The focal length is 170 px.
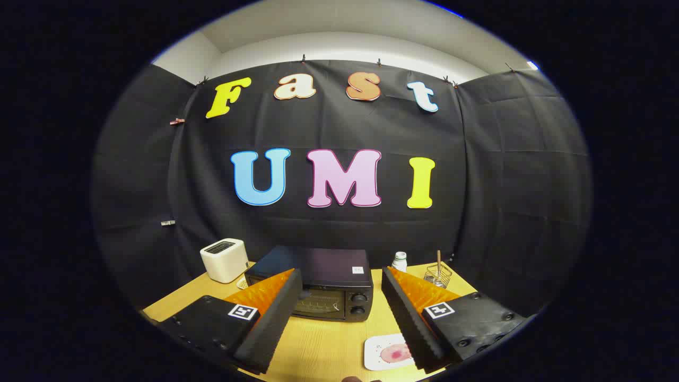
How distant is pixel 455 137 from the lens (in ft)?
2.987

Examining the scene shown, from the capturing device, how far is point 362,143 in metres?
0.843

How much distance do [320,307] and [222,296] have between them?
1.290 ft

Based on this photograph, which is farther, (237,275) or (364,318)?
(237,275)

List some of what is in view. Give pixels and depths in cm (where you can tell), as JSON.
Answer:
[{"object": "white pop-up toaster", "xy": [224, 259], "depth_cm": 50.4}, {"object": "black toaster oven", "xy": [323, 284], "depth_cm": 35.3}, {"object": "white square plate", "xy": [377, 355]}, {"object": "wire holder", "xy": [437, 275]}, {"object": "small white bottle", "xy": [399, 261], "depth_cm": 52.2}, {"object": "wooden table", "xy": [323, 339]}]

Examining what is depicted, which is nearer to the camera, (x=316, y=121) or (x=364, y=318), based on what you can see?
(x=364, y=318)

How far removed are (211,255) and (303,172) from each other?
0.592 meters

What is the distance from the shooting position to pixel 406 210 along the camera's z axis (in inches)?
35.18

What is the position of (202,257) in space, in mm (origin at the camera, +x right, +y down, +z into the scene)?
(-549, 263, 465)

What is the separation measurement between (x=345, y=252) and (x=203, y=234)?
806 millimetres

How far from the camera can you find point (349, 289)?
34.7cm

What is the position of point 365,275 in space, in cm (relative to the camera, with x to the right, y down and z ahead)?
(5.4, 22.2, 39.1)

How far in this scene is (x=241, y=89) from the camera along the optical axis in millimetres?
715

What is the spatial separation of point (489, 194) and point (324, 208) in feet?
3.295

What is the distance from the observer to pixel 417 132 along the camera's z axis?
34.58 inches

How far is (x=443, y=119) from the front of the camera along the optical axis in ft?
2.928

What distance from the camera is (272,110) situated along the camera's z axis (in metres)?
0.765

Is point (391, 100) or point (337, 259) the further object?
point (391, 100)
